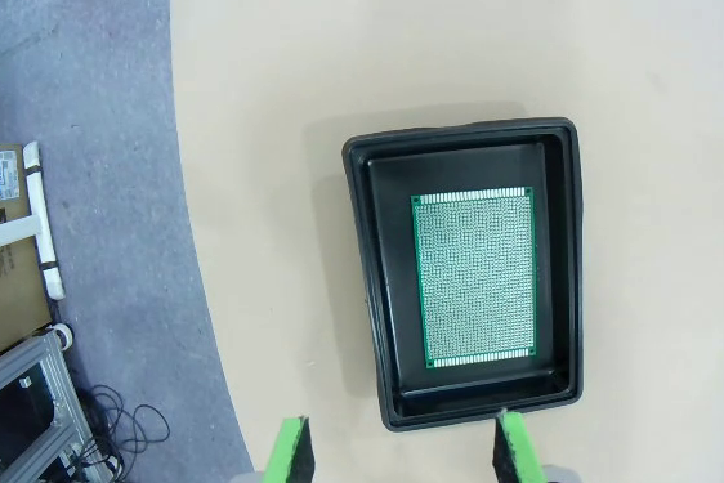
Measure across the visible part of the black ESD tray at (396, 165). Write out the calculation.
Physical size: about 13.2 cm
Edges: (366, 285), (580, 254)
Size in the image = sqrt((580 - 366)^2 + (285 - 254)^2) = 216 px
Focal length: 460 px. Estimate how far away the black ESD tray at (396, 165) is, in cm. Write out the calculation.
Distance from the camera = focal length * physical size / size in the image = 460 * 13.2 / 216 = 28.1 cm
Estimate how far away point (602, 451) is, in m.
0.356
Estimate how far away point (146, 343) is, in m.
1.214
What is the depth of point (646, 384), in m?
0.339
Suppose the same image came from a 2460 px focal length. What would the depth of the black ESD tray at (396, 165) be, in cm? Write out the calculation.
Distance from the camera = focal length * physical size / size in the image = 2460 * 13.2 / 216 = 150.3 cm
